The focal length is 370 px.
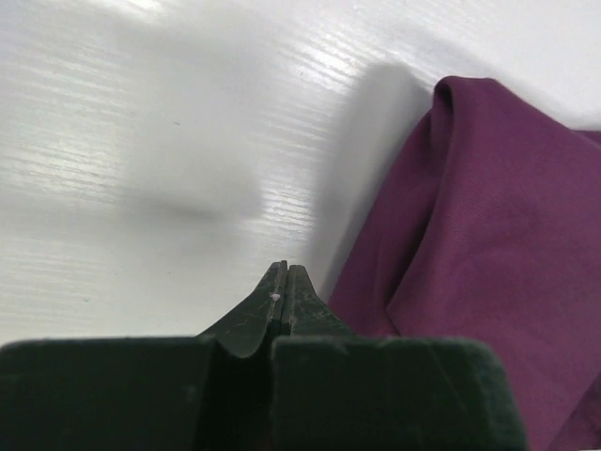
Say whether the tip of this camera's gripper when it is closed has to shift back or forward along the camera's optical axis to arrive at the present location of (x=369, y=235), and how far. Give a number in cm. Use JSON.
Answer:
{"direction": "forward", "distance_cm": 2.7}

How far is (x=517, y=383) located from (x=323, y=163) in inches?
6.53

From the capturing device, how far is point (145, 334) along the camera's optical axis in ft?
0.603

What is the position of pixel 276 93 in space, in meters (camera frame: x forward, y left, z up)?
(0.151, 0.011, 0.057)

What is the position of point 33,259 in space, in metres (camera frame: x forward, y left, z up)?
(0.152, 0.113, -0.012)

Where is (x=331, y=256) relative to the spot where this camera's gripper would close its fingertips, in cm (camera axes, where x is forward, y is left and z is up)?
(4.6, -2.1, 0.3)

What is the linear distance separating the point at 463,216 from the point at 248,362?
0.111 metres

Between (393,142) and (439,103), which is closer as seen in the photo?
(439,103)

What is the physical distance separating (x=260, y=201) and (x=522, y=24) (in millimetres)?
146

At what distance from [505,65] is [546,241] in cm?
8.7

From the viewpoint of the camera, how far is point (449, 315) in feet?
0.526

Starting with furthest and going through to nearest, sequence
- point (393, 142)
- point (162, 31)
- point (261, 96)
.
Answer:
1. point (393, 142)
2. point (261, 96)
3. point (162, 31)

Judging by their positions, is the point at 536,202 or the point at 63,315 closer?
the point at 536,202

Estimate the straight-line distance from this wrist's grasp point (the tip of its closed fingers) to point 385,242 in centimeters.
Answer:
4.4

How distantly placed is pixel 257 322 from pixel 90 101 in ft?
0.349

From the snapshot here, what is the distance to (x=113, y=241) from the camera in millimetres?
159

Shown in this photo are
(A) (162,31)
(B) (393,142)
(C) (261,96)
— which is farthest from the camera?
(B) (393,142)

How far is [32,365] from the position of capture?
0.032 m

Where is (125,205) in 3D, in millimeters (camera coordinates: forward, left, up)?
(153, 75, 11)

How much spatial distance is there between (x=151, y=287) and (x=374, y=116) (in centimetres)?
13.1

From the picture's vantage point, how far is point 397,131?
0.574 ft

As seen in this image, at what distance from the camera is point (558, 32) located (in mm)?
175

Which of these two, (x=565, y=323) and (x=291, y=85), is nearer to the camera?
(x=291, y=85)

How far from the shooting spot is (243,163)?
16.0 centimetres

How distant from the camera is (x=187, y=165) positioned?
154 mm

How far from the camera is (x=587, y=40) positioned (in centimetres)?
18.2

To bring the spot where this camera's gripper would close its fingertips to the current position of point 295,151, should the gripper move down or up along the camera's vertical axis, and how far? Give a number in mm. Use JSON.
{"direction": "up", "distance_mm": 52}
